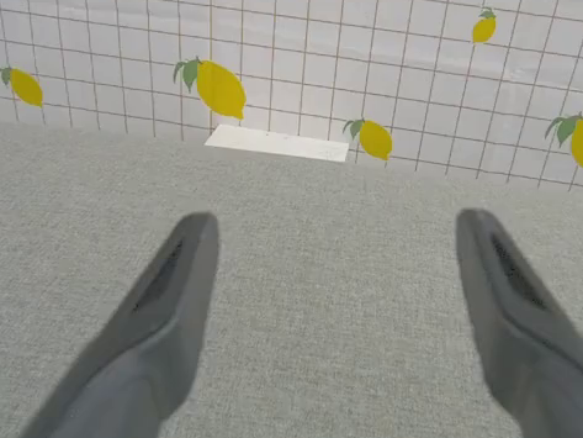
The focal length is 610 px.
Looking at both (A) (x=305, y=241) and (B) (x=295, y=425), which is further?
(A) (x=305, y=241)

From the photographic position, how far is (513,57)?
79.1cm

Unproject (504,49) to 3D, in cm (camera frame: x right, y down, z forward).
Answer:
(28.0, -22.3, 78.9)

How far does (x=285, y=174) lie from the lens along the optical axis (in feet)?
1.313

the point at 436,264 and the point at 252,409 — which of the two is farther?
the point at 436,264

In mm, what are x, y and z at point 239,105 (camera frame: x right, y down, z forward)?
(-78, -168, 901)

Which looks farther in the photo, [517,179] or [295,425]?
[517,179]

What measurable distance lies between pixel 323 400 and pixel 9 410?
0.392 ft

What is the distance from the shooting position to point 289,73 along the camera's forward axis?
862mm

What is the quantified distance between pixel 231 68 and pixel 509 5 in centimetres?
38.7

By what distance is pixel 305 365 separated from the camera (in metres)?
0.259

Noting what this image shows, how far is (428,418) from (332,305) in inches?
2.83

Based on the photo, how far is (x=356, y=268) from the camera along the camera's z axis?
1.038ft

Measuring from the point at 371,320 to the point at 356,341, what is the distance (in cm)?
1.6

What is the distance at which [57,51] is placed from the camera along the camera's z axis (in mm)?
909

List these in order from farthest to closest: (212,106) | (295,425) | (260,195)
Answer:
(212,106)
(260,195)
(295,425)

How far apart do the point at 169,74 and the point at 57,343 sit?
27.18 inches

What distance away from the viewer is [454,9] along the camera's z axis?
77.5 cm

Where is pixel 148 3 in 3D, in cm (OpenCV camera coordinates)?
(-20.1, -30.2, 84.7)

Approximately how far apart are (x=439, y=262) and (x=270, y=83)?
0.602m

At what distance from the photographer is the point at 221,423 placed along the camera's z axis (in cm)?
23.4

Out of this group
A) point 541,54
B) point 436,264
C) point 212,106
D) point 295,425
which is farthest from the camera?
point 212,106

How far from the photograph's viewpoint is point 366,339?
0.274 metres
